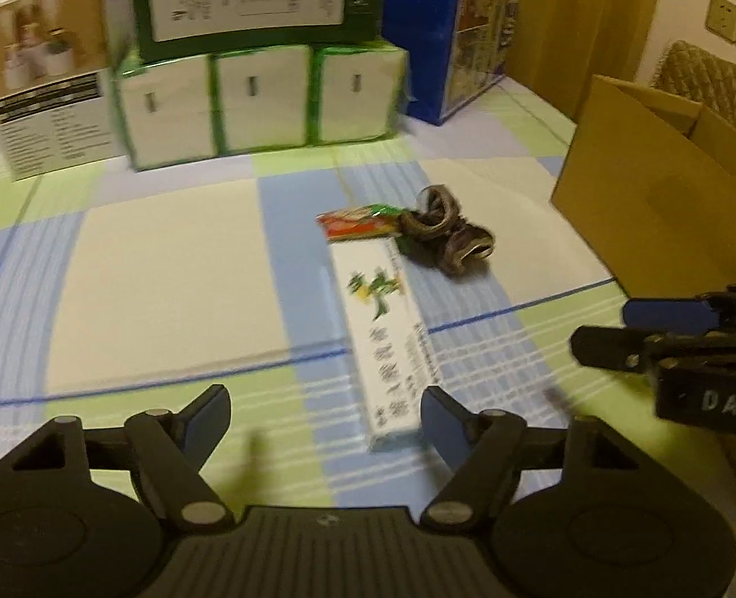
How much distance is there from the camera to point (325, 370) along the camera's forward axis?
223 millimetres

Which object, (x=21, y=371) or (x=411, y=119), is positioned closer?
(x=21, y=371)

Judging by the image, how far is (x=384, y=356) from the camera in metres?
0.201

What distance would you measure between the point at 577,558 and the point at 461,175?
1.170ft

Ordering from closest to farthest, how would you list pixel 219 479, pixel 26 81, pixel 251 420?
pixel 219 479
pixel 251 420
pixel 26 81

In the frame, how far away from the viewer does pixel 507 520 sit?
0.058 m

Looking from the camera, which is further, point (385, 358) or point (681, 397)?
point (385, 358)

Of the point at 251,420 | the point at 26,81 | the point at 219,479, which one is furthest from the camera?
the point at 26,81

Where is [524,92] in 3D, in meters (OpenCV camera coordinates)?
(0.246, -0.310, 0.558)

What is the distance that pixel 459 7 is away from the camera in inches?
12.93

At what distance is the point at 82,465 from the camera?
6.4 cm

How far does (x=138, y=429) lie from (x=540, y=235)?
0.319m

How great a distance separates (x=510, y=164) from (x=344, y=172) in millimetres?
176

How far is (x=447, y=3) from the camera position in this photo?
1.072ft

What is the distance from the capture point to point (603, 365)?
16.3cm

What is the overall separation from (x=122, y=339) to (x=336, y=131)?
260mm

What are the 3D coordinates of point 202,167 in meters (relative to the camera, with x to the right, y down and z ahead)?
(-0.141, -0.114, 0.331)

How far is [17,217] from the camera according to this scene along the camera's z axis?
0.873ft

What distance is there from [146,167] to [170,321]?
0.176 meters

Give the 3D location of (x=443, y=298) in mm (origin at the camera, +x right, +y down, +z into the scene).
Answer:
(48, 0, 266)

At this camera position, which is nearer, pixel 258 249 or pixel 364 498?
pixel 364 498

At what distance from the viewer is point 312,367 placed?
0.222m

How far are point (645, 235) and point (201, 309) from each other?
309 mm
